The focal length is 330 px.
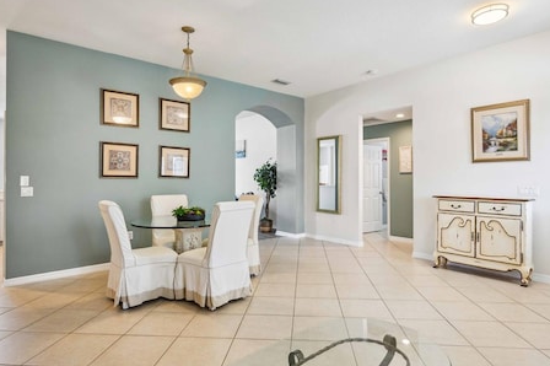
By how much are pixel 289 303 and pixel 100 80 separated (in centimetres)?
368

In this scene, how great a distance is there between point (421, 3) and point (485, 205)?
2442 millimetres

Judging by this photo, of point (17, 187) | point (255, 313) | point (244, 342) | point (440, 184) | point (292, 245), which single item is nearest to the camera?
point (244, 342)

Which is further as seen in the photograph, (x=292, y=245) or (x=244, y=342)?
(x=292, y=245)

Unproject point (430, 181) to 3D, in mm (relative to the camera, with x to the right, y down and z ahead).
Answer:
(2287, -30, 4840)

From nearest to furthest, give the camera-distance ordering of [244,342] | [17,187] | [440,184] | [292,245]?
1. [244,342]
2. [17,187]
3. [440,184]
4. [292,245]

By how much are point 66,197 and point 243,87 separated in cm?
322

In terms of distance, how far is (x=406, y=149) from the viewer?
6.39 metres

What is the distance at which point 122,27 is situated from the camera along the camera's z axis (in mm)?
3645

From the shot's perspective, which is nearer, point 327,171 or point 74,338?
point 74,338

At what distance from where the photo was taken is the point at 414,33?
379 centimetres

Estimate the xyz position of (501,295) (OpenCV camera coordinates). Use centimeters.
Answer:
(231, 114, 337)

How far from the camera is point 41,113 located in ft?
12.9

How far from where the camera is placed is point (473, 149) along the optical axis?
4.37 meters

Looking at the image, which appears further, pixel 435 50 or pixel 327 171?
pixel 327 171

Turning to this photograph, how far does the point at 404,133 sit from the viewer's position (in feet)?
21.3

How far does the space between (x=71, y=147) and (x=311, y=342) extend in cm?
378

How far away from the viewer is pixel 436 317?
2.82 m

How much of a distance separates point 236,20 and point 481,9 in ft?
8.04

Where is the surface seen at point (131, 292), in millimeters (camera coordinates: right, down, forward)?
(-1294, 994, 3052)

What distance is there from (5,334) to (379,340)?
274 cm

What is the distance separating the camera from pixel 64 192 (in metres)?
4.11

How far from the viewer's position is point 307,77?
18.1ft
